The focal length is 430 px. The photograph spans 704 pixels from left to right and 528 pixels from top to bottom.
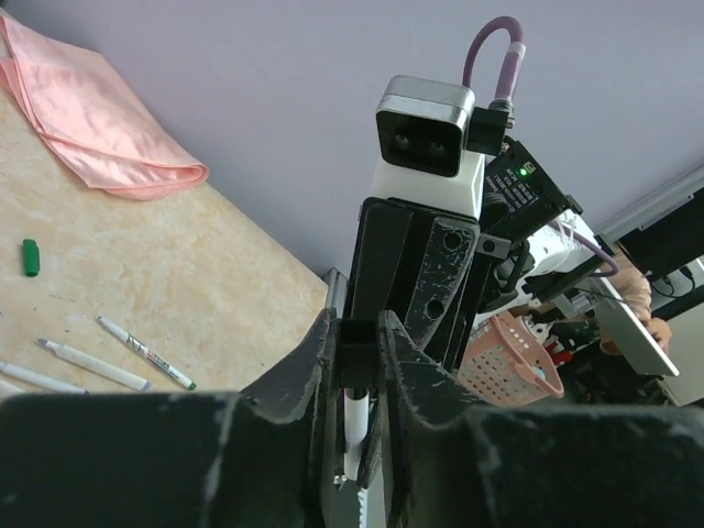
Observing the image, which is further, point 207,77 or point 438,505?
point 207,77

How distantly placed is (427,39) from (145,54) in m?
0.47

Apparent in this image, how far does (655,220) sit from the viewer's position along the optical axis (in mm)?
893

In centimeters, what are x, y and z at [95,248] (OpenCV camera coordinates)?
(-31.5, -2.0, 51.2)

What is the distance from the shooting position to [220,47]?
2.323 ft

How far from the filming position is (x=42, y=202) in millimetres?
493

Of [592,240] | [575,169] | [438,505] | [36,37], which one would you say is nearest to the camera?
[438,505]

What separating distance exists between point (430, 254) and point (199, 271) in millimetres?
499

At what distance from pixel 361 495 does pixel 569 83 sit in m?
0.72

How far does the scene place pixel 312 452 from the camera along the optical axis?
0.07 m

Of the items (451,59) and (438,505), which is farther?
(451,59)

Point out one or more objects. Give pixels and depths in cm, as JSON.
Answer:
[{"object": "green cap", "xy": [32, 256], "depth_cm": 43.8}]

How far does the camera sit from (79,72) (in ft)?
2.19

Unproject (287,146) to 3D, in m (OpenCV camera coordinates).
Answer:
(-0.129, -0.217, 0.791)

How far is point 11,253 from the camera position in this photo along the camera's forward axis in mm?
433

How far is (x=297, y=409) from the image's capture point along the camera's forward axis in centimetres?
6.8

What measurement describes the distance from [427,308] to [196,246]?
20.75 inches

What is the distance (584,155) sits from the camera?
2.524ft
